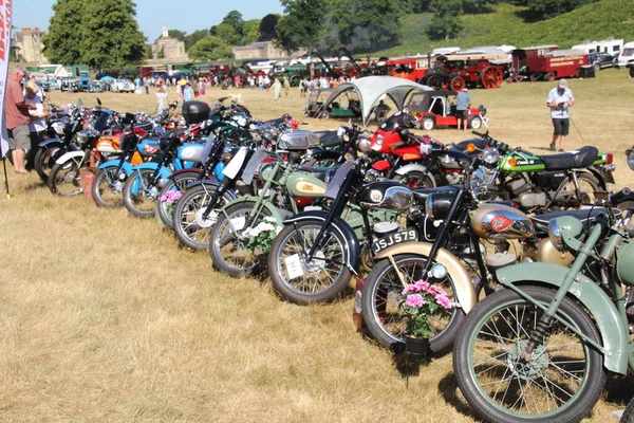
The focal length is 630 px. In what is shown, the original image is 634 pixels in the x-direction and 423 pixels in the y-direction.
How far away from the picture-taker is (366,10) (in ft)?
253

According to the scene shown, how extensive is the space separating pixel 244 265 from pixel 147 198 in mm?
2398

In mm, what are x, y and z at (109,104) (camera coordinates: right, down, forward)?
(-10881, -5620, 32906)

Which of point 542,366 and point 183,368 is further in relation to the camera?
point 183,368

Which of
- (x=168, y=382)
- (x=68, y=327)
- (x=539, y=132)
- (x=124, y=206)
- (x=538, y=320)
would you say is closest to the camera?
(x=538, y=320)

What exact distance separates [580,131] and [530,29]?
51.8m

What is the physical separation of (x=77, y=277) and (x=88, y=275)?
0.31ft

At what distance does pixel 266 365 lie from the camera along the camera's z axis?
391 cm

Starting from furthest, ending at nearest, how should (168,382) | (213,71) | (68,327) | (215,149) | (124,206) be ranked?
(213,71) → (124,206) → (215,149) → (68,327) → (168,382)

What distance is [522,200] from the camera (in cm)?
668

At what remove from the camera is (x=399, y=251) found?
150 inches

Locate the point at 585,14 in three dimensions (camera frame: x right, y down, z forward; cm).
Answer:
(2618, -1918, 6112)

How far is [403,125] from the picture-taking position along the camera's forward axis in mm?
7656

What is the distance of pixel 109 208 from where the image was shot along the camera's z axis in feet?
25.7

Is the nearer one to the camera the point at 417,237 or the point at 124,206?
the point at 417,237

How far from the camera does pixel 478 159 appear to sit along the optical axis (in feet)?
14.9

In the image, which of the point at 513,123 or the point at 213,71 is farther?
the point at 213,71

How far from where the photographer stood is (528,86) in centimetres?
3497

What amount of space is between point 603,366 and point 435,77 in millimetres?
28864

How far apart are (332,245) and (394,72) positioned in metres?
34.1

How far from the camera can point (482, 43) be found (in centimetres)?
6481

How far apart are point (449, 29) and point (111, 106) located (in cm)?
5239

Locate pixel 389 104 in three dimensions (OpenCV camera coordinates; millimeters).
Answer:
(3449, -5111, 29922)
